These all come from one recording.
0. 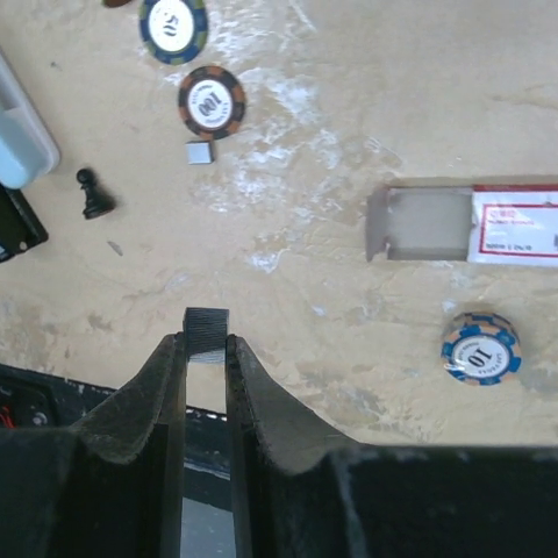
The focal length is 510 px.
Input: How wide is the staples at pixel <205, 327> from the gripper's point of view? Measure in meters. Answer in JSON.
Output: {"result_m": 0.012}
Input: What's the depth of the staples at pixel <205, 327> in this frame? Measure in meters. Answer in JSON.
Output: {"result_m": 0.145}
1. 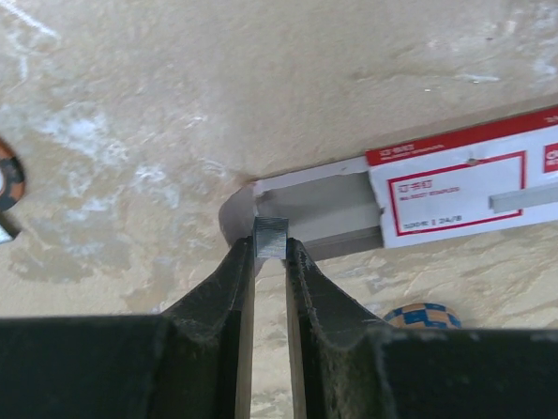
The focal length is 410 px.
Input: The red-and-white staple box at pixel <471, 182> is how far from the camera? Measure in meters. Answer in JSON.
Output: {"result_m": 0.133}
